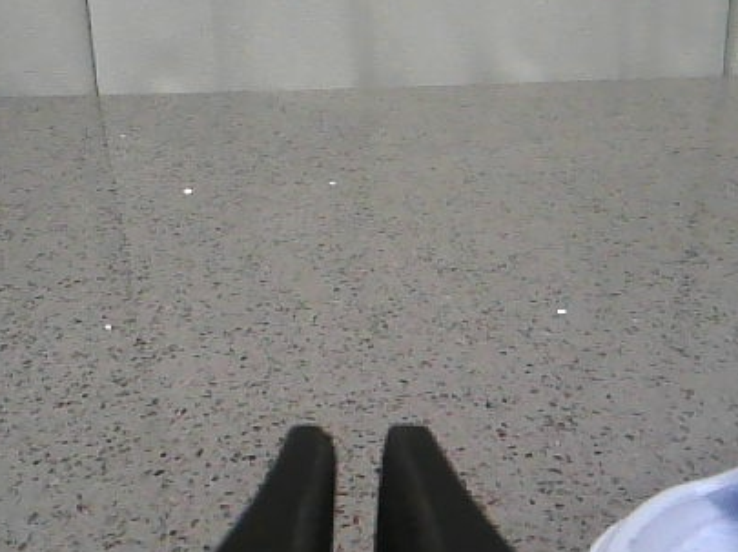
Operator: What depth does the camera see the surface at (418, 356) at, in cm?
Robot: 30.5 cm
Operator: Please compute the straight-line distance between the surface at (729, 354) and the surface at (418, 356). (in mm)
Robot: 104 mm
